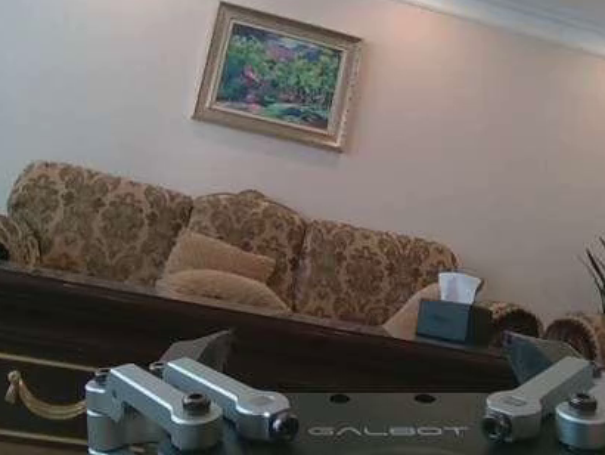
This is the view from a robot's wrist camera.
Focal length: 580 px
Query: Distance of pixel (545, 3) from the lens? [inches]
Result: The depth is 127.6 inches.
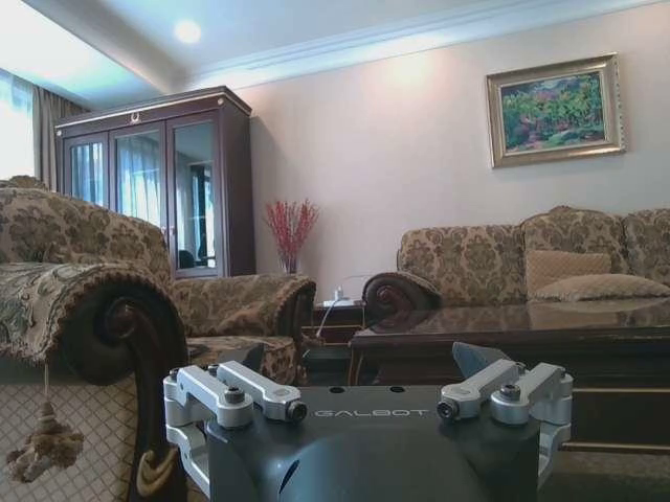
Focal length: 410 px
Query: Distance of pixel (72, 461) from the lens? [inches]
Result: The depth is 25.1 inches.
